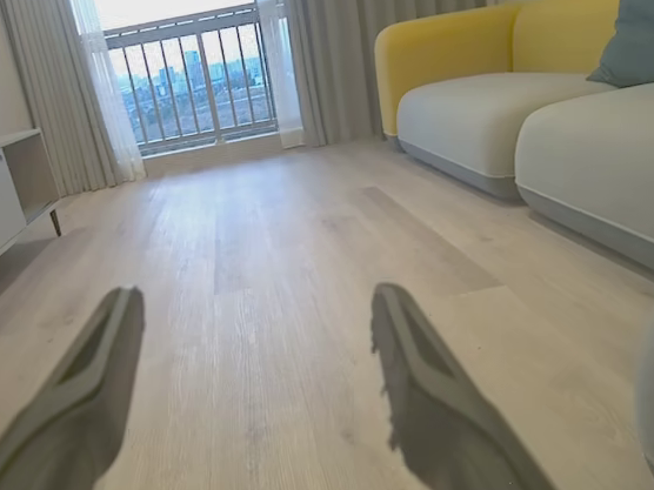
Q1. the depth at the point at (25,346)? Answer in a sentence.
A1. In camera coordinates, the point at (25,346) has a depth of 152.0 cm.

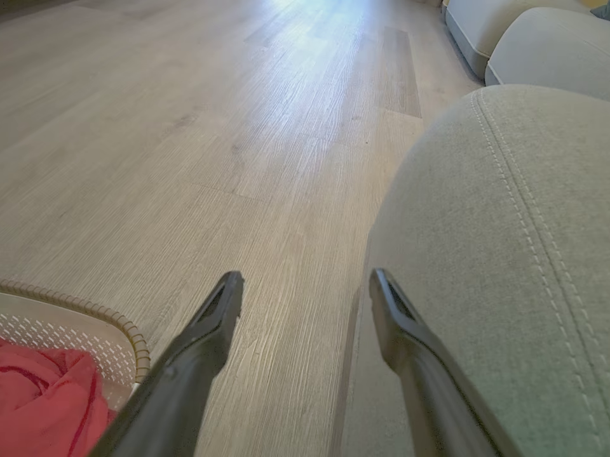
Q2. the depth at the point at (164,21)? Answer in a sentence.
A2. In camera coordinates, the point at (164,21) has a depth of 132.2 cm.

